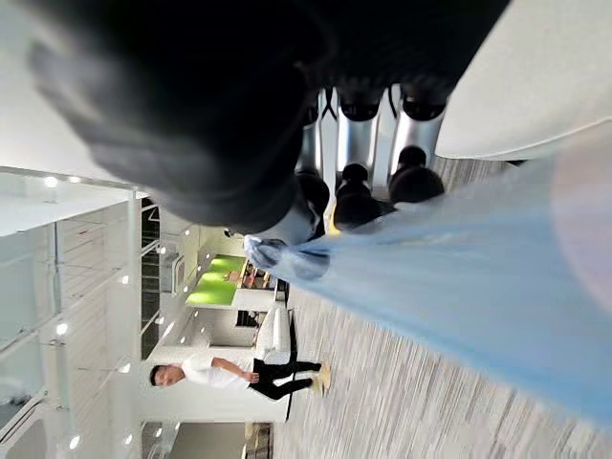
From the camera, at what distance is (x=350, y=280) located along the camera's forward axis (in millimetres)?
87

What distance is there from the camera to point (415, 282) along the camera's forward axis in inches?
4.17

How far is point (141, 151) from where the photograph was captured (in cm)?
6.0

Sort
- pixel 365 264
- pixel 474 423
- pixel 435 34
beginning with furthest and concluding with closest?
pixel 474 423 → pixel 365 264 → pixel 435 34

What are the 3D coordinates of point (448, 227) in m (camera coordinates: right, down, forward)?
(0.061, -0.006, 0.118)

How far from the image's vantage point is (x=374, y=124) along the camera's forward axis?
0.12 metres

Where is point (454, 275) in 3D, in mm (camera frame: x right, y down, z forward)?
(71, 14, 132)

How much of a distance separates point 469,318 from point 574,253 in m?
0.06

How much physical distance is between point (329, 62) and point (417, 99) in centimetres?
4.3

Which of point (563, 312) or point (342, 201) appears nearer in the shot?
point (342, 201)

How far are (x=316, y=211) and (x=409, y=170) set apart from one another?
3.9 cm

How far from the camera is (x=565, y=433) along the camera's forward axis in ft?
2.32

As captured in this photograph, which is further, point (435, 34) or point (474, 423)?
point (474, 423)

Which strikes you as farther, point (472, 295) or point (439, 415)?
point (439, 415)

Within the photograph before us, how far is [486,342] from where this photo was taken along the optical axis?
174 mm

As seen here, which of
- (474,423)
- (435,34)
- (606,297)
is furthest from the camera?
(474,423)

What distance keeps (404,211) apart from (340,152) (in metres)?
0.04

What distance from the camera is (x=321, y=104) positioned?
0.386 ft

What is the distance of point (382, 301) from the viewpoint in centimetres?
8.8

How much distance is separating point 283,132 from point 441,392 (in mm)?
1217

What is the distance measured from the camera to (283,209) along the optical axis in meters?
0.08

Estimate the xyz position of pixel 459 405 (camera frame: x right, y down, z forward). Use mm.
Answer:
(537, 521, 965)
